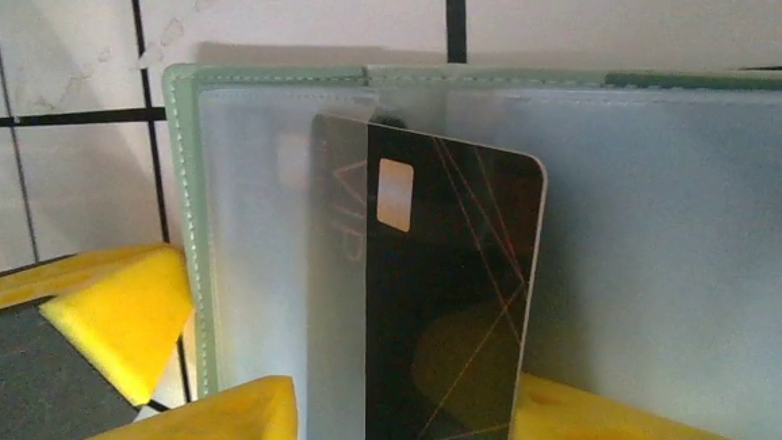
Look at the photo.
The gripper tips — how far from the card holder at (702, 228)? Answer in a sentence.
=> The straight-line distance between the gripper tips and the card holder at (702, 228) is 5.7 cm.
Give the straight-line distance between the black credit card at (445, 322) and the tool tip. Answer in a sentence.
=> Distance from the claw tips to the black credit card at (445, 322) is estimated at 2.2 cm.
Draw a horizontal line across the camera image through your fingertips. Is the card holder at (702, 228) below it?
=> No.
